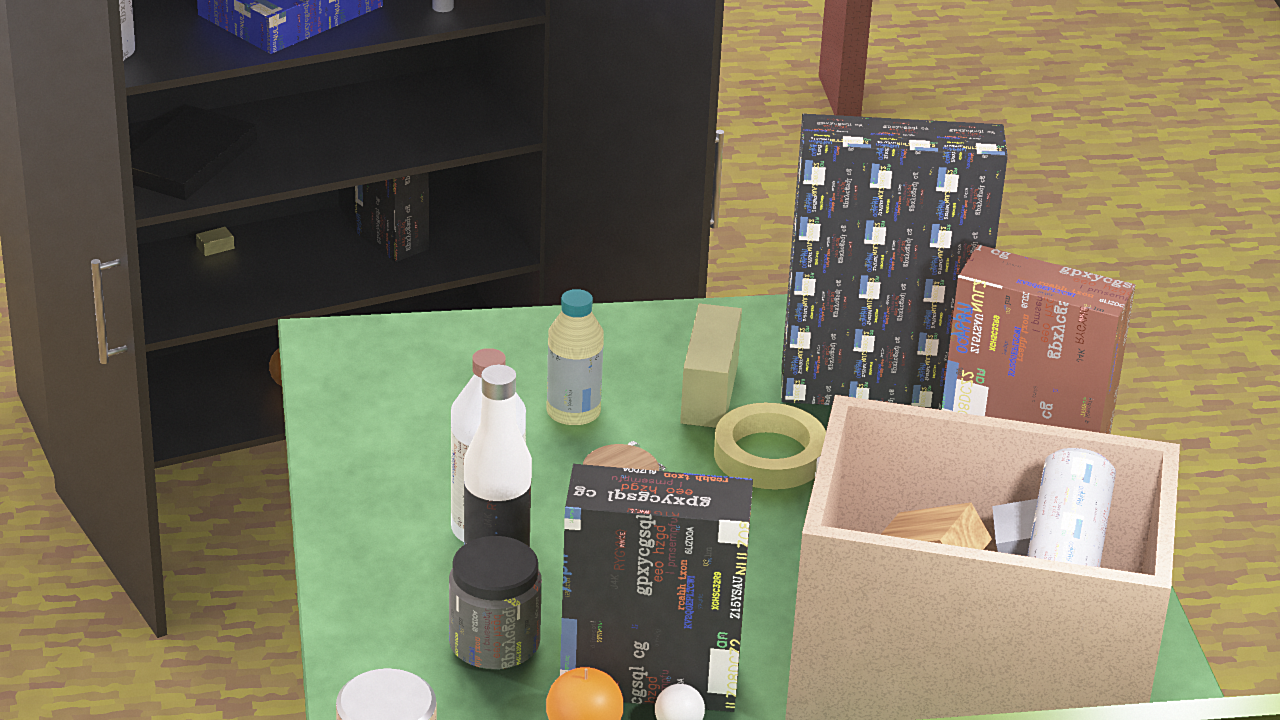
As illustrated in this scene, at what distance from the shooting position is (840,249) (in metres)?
2.712

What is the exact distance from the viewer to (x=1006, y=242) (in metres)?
4.619

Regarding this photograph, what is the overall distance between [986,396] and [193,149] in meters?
1.590

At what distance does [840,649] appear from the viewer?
235.4 cm

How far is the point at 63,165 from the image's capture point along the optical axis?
3.505 meters

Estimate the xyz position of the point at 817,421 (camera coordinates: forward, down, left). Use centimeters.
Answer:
(275.5, 6.0, -17.5)

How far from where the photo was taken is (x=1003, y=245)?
4.611 m

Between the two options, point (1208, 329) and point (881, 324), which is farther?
point (1208, 329)

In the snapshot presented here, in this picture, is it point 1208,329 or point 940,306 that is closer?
point 940,306

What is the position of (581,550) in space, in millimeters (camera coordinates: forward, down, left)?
(2350, 160, 49)

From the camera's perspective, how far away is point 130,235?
3364 mm

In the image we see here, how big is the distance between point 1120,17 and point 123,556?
7.852 feet

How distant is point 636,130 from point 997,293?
126.8 cm

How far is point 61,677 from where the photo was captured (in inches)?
143.95

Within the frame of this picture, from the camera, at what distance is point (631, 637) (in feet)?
7.871

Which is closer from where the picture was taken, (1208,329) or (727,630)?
(727,630)

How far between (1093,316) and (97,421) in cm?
159.8
